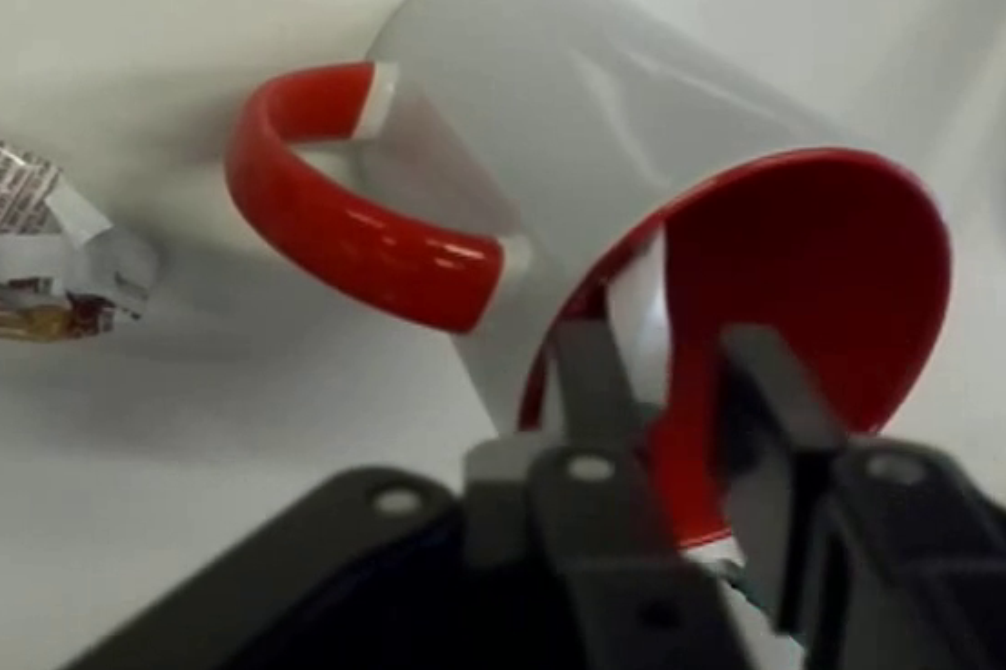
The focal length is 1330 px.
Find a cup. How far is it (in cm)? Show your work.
Pixel: (561, 137)
Opposite edges: (482, 398), (702, 47)
Span in the image = sqrt((702 - 482)**2 + (398 - 47)**2) = 414 px
True span ~ 8.0 cm
Depth = focal length * true span / span in the image = 1330 * 8.0 / 414 = 25.7 cm
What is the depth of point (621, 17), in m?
0.280
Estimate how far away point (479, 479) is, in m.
0.136
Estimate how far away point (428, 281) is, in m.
0.223
